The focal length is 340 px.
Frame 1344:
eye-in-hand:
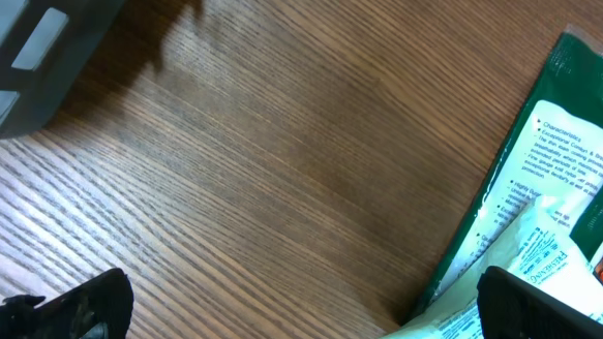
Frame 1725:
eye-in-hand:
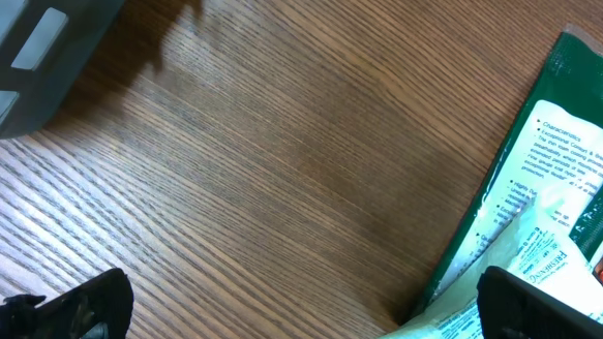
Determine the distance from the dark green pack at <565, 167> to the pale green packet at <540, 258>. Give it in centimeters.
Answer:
around 5.6 centimetres
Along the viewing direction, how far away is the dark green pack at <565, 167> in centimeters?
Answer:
around 17.3 centimetres
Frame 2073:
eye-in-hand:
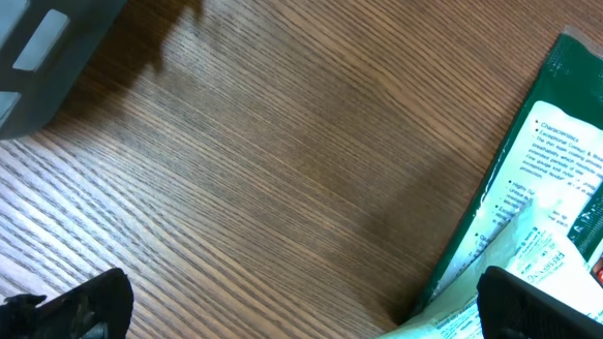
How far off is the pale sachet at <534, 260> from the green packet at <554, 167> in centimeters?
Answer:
around 5.6 centimetres
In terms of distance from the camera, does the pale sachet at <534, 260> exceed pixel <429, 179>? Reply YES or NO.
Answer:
NO
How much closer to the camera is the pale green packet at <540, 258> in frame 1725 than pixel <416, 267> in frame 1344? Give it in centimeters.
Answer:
4.0 centimetres
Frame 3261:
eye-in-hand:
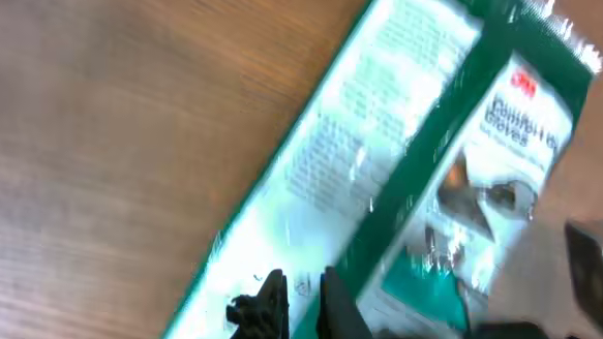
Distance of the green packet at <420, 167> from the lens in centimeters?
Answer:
around 16.8 centimetres
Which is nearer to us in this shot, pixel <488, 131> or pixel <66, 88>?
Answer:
pixel <66, 88>
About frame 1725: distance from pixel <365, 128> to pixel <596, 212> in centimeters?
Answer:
around 13.1 centimetres
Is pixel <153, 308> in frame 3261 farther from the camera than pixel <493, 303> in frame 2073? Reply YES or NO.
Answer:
YES
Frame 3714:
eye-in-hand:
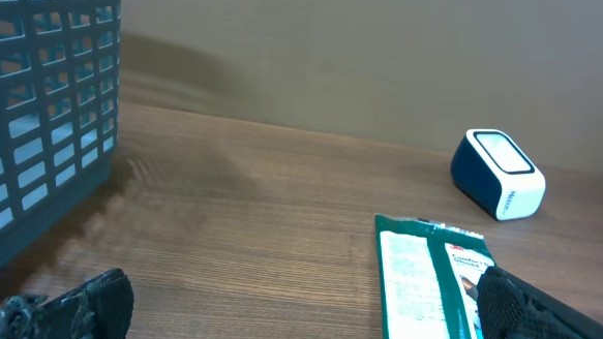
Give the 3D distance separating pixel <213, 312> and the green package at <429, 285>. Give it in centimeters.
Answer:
around 19.5 centimetres
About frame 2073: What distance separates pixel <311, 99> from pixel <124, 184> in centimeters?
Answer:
around 11.2 centimetres
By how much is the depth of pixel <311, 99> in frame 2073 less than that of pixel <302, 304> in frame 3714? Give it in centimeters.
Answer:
11.2 centimetres
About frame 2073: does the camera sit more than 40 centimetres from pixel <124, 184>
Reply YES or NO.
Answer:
NO
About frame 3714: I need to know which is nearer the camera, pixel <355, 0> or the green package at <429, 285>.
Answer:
the green package at <429, 285>
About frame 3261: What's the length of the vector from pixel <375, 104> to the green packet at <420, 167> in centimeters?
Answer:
around 3.9 centimetres
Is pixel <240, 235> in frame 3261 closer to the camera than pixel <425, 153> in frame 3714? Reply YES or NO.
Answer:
YES
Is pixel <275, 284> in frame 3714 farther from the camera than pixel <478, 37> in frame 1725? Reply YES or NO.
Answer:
YES
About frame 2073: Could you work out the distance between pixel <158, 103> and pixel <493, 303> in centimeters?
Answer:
around 17.3 centimetres
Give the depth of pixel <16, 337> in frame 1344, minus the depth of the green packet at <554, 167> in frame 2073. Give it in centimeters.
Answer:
-11.3 centimetres
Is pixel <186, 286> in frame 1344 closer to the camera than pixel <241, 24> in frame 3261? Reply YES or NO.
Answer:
NO
